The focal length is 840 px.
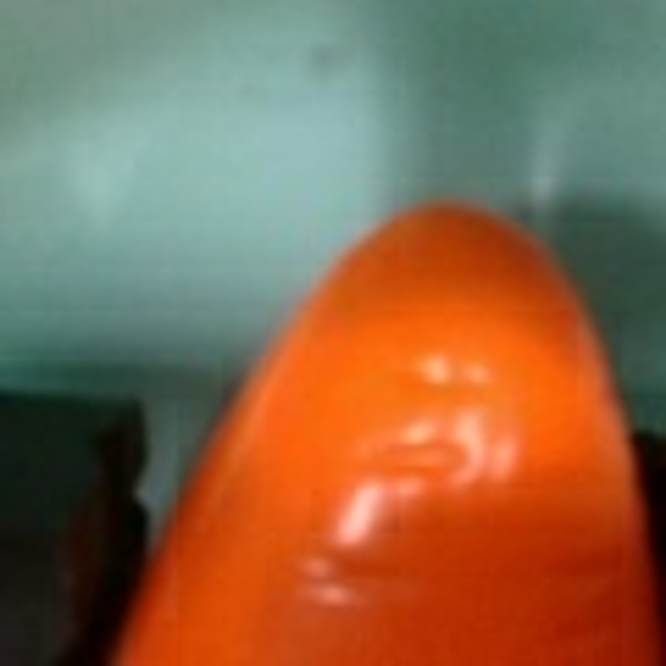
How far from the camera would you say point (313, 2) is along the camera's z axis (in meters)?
0.091
